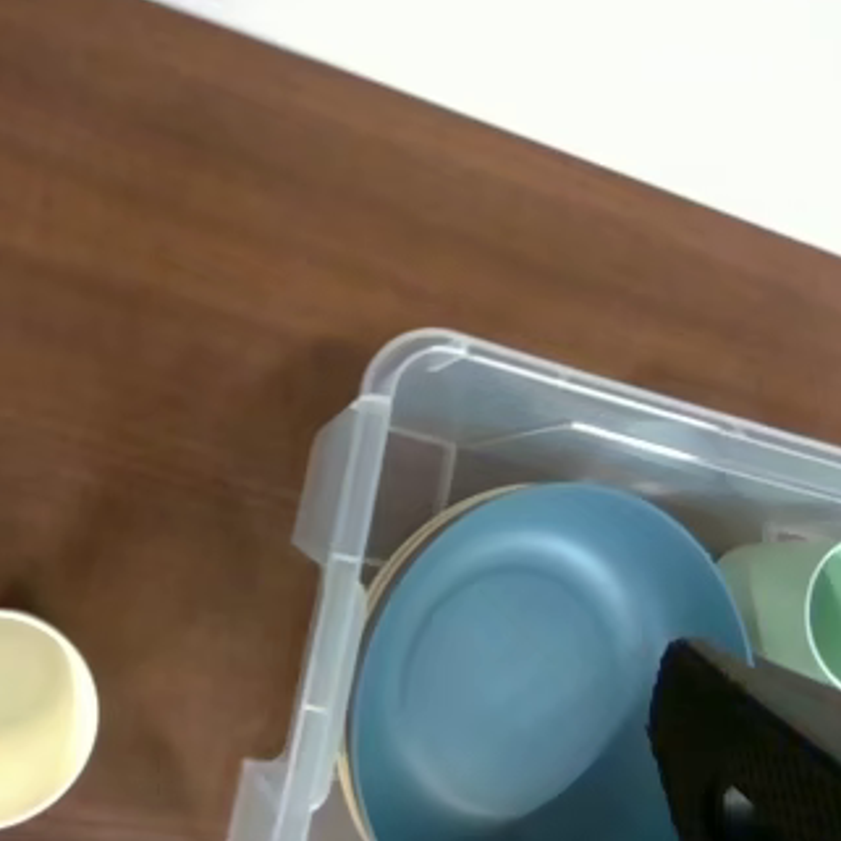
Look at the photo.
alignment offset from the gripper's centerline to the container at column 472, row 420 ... 7.5 centimeters right and 11.3 centimeters down.
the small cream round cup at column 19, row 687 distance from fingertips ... 31.6 centimeters.
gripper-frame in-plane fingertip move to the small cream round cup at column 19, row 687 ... 12.5 centimeters left and 20.8 centimeters down.
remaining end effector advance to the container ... 27.3 centimeters.
